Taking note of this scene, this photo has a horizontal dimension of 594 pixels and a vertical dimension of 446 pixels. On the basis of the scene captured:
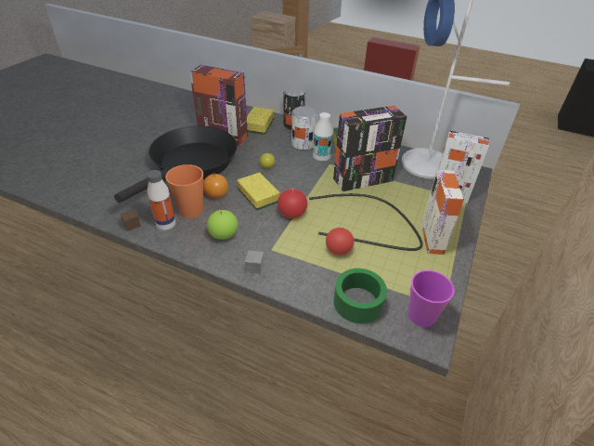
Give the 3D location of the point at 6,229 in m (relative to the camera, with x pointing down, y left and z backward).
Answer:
(0.033, 1.575, -2.317)

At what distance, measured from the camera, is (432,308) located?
74.7 cm

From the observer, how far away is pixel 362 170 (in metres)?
1.09

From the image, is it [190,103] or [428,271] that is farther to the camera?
[190,103]

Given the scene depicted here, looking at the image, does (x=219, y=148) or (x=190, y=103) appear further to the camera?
(x=190, y=103)

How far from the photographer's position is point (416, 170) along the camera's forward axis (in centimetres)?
117.4

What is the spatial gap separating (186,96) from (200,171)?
636 millimetres

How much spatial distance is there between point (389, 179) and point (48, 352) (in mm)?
1572

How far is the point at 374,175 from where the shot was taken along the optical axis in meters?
1.11

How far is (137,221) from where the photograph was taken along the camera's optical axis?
3.223 ft

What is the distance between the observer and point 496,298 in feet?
6.66

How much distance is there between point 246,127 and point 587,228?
36.96 inches

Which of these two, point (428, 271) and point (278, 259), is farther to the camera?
point (278, 259)

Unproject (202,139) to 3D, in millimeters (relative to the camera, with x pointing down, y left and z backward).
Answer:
(-250, 283, -1270)

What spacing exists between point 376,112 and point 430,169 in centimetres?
26.3

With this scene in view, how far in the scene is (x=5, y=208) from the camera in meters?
2.44

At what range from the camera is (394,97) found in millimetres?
1298
